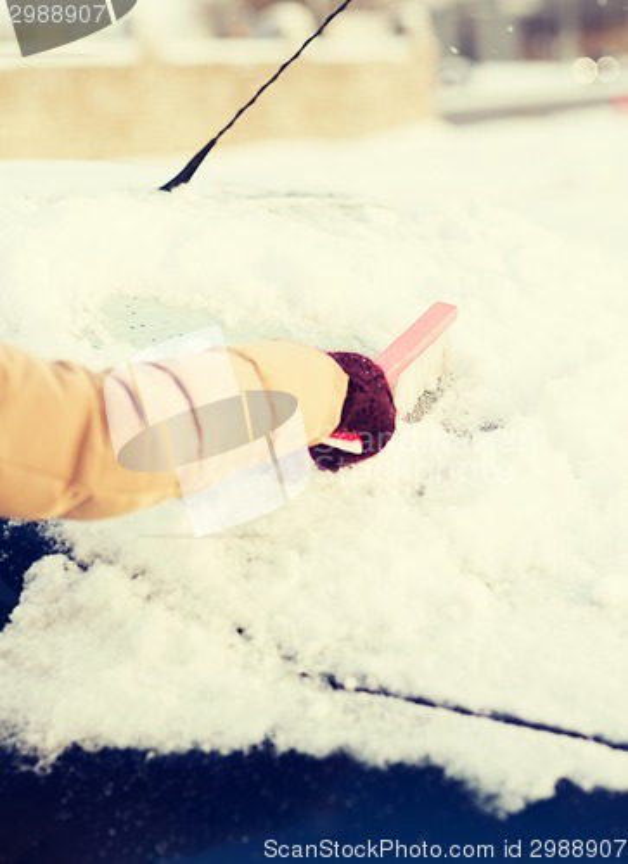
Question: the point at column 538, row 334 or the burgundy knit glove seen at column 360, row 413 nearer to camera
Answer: the burgundy knit glove seen at column 360, row 413

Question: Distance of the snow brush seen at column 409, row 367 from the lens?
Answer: 151.4cm

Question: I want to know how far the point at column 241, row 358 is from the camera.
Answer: 125.8cm

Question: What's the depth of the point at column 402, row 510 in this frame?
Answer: 138.8cm

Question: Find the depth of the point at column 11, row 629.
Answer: 125.6cm

